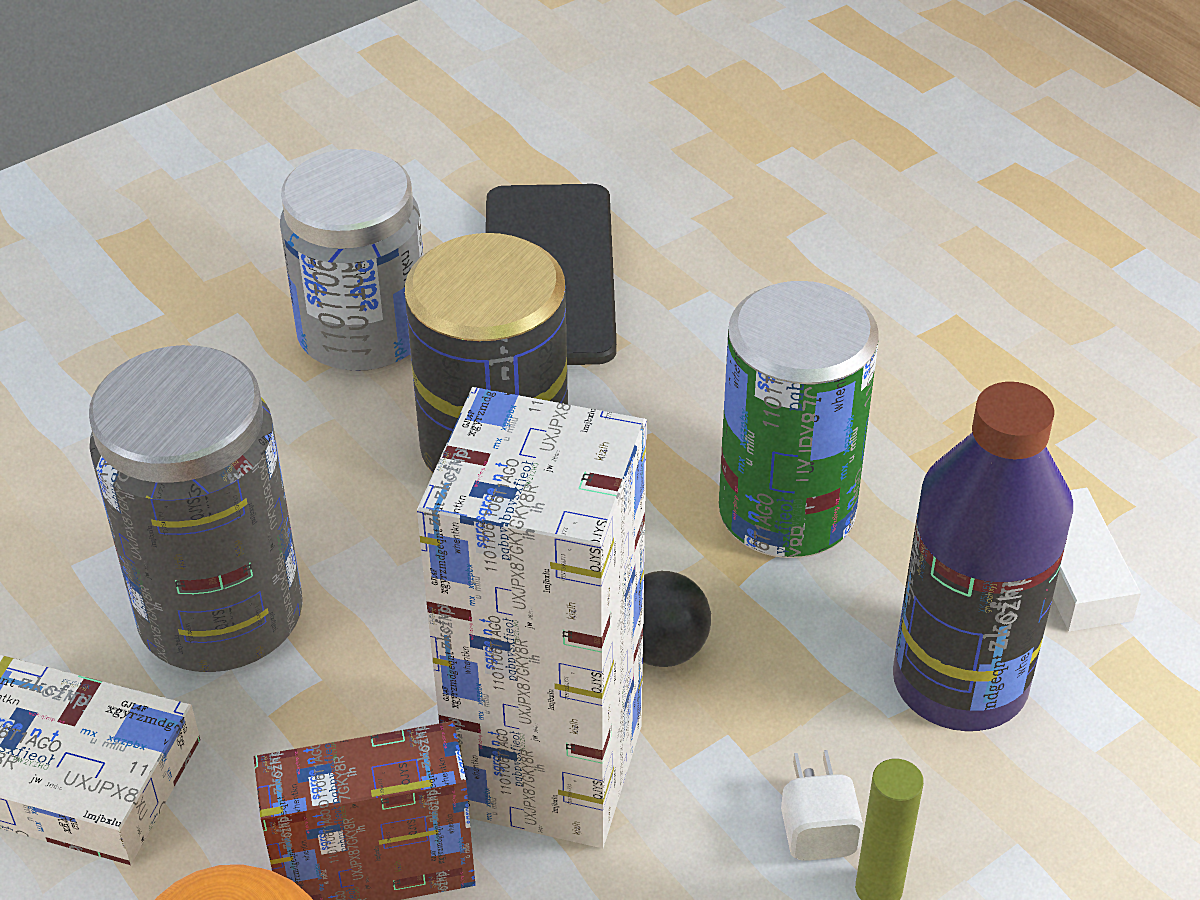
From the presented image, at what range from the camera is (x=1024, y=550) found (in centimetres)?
78.8

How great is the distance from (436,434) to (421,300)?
0.075 meters

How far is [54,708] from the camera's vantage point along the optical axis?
84.9cm

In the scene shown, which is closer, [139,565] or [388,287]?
[139,565]

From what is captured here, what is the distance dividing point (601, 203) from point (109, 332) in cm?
27.8

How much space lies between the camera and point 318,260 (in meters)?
0.976

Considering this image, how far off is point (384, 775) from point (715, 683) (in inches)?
7.25

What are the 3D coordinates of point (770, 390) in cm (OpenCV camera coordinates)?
(7.4, -2.6, 86.4)

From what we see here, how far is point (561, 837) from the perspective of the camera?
0.832 m

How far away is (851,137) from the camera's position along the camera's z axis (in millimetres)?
1171

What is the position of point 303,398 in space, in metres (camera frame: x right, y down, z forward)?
(-0.152, -0.026, 1.020)

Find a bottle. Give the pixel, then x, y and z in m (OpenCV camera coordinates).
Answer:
(984, 566), at (0.153, 0.046, 0.795)

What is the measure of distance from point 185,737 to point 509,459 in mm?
228

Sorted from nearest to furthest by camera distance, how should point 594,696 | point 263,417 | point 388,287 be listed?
point 594,696
point 263,417
point 388,287

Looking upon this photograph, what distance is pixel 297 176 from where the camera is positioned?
99.0 centimetres

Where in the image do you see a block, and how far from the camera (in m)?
[1093,572], 0.906 m

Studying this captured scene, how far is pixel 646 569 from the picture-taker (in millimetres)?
938

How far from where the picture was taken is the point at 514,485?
2.341 ft

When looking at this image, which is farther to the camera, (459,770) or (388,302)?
(388,302)
